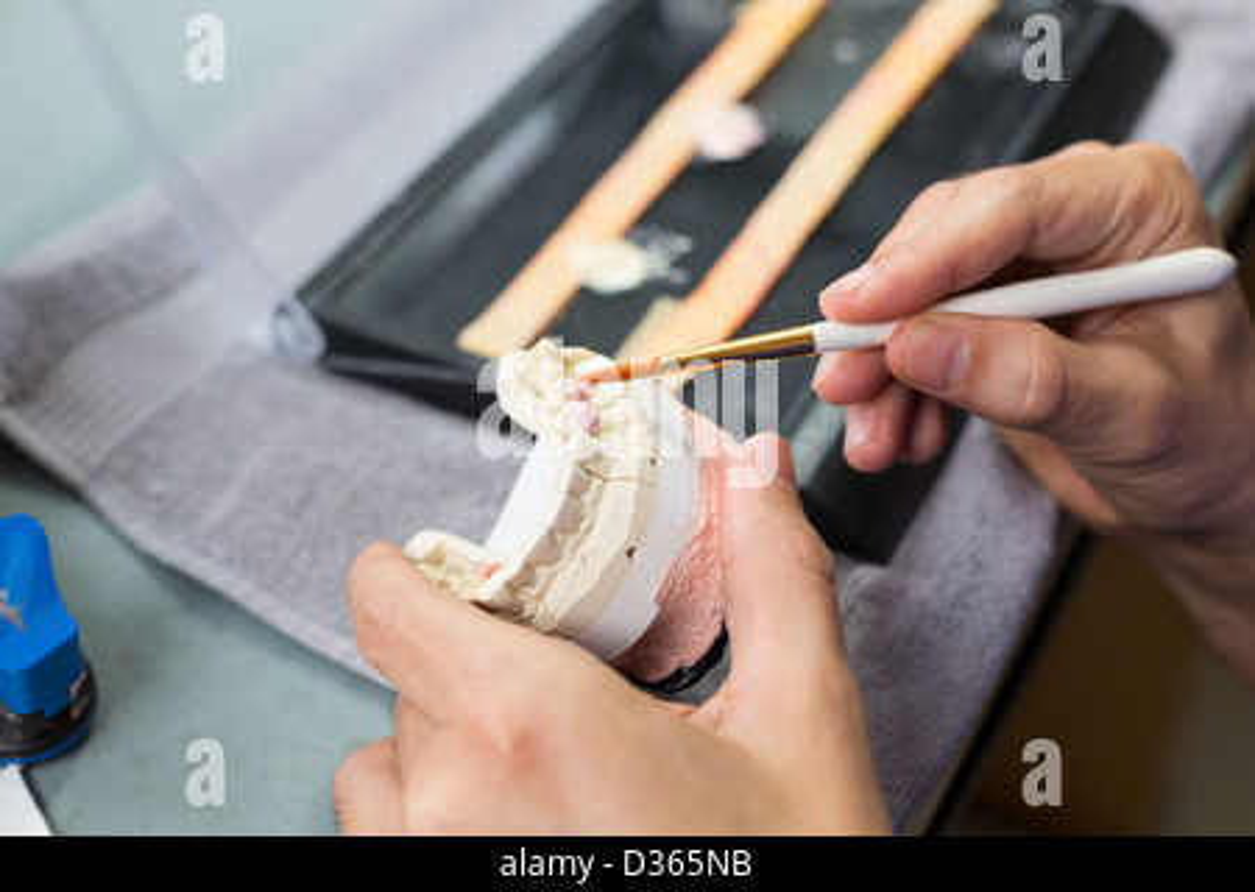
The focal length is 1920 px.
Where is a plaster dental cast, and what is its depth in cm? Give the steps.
Pixel: (598, 519)
Edges: (548, 341), (642, 678)
Size in pixels = sqrt((642 - 548)**2 + (678 - 341)**2) = 350 px
True size ~ 6.3 cm
Distance = focal length * true size / size in pixels = 1920 * 6.3 / 350 = 34.6 cm
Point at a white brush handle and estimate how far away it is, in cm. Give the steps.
Pixel: (1063, 294)
Edges: (818, 338), (1236, 266)
Size in pixels = sqrt((1236 - 818)**2 + (338 - 266)**2) = 424 px
True size ~ 8.2 cm
Distance = focal length * true size / size in pixels = 1920 * 8.2 / 424 = 37.1 cm
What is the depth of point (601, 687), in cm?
31.0
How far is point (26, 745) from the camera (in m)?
0.374
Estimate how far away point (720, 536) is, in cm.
34.6
